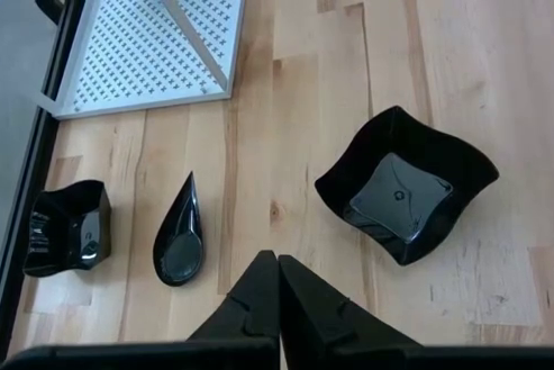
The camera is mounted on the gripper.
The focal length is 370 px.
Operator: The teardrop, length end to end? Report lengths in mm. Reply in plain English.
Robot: The longest measurement of the teardrop is around 79 mm.
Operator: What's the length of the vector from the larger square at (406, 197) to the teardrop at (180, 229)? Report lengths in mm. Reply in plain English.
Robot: The straight-line distance between the larger square and the teardrop is 183 mm.
